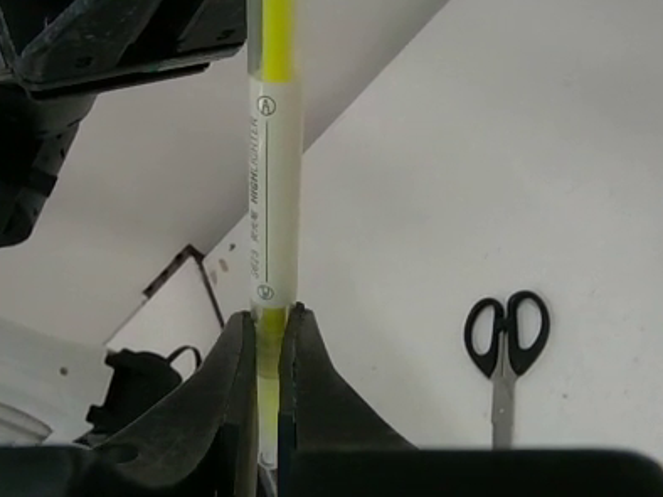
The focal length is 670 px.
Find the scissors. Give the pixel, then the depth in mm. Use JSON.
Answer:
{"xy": [502, 346], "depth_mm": 473}

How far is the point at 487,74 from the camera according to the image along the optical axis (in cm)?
65.0

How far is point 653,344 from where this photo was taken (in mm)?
412

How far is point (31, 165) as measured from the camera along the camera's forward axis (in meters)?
0.268

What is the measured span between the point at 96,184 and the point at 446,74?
1.374 feet

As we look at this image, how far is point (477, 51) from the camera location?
682 mm

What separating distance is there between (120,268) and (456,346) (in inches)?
19.68

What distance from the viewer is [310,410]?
0.088m

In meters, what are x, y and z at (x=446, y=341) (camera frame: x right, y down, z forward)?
(0.088, 0.071, 0.516)

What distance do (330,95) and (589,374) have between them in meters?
0.501

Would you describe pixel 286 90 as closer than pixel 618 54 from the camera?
Yes

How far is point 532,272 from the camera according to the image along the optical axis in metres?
0.497

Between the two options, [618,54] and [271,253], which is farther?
[618,54]

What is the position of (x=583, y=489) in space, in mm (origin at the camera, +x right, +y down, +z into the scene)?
(12, 12, 32)

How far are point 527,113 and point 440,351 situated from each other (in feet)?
0.745

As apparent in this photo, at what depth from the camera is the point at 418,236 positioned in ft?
1.963

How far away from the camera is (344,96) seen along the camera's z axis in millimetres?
825

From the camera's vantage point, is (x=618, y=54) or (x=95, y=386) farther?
(x=618, y=54)
